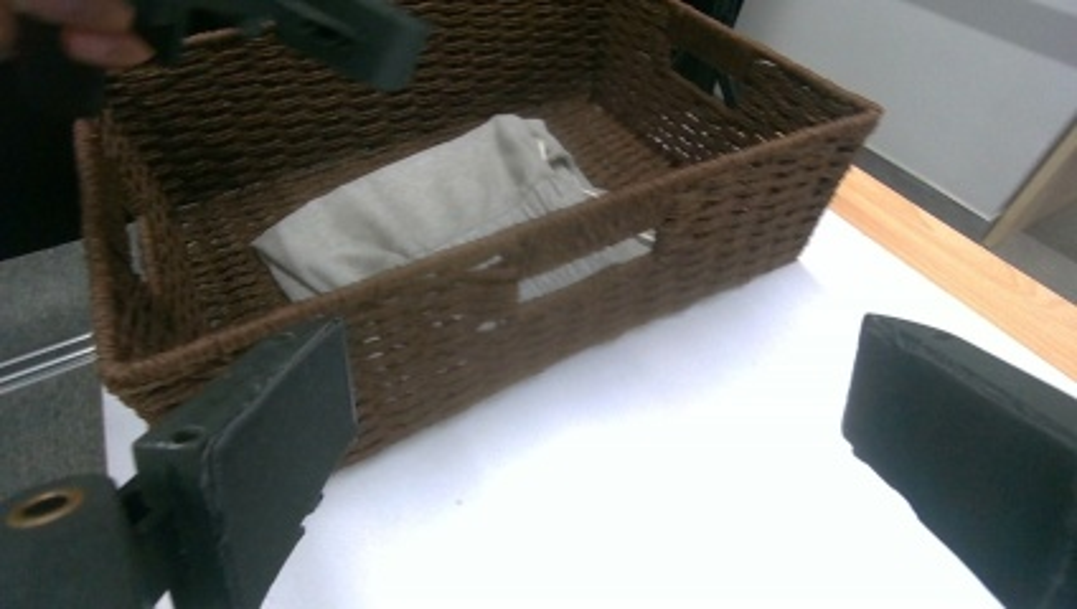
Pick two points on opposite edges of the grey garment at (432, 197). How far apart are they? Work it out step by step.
True size ≈ 21.8 cm
Opposite edges: (264, 258), (563, 150)
Apparent size = √((563 - 264)² + (258 - 150)²) = 318 px
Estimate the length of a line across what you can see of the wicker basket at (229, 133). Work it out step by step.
True size ≈ 37.8 cm
Opposite edges: (92, 280), (860, 145)
Apparent size = √((860 - 92)² + (280 - 145)²) = 780 px
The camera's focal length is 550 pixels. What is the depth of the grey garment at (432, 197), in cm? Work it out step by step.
Depth = focal length · true size / apparent size = 550 · 21.8 / 318 = 37.7 cm
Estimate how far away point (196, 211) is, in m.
0.41
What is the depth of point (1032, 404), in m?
0.07
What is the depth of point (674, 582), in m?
0.25
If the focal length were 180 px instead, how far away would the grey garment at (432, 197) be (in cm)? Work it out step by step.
Depth = focal length · true size / apparent size = 180 · 21.8 / 318 = 12.3 cm
